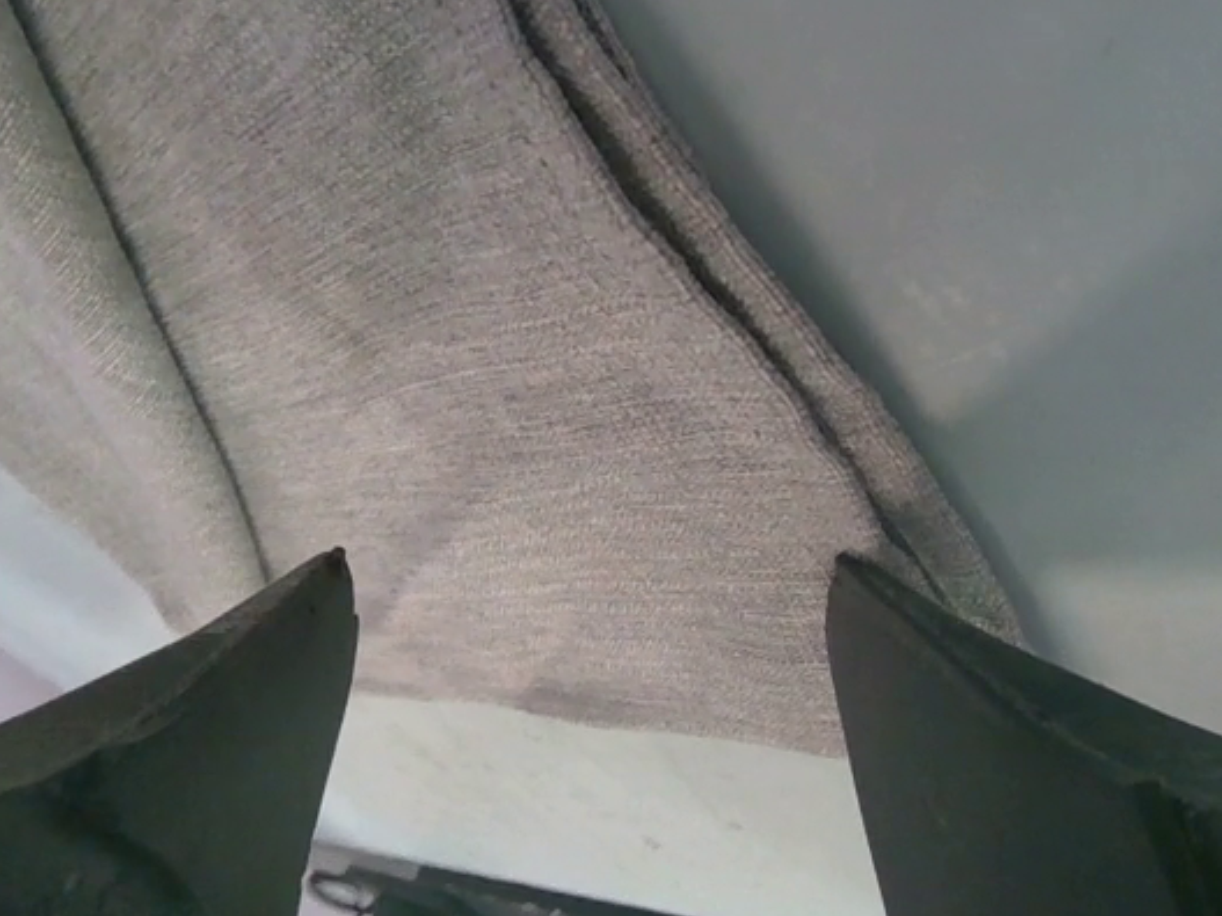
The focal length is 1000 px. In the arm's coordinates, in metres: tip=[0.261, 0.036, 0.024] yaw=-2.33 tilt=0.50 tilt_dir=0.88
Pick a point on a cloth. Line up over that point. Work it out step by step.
Cloth: pixel (216, 177)
Where the gripper would land: (643, 490)
Gap right in the image ≈ -0.072 m
Gap up in the image ≈ 0.037 m
Image right, in the arm's axes = (cos(yaw), sin(yaw)) = (cos(-2.33), sin(-2.33)) = (-0.688, -0.725)
Image up, in the arm's axes = (-sin(yaw), cos(yaw)) = (0.725, -0.688)
Move = gap right × image right + gap up × image up = -0.072 × (-0.688, -0.725) + 0.037 × (0.725, -0.688) = (0.076, 0.027) m
Target = tip + move = (0.261, 0.036) + (0.076, 0.027) = (0.337, 0.063) m
Distance to move = √(0.076² + 0.027²) = 0.081 m
Lined up before moving (within 0.02 m)? 0.081 ≥ 0.02, so no
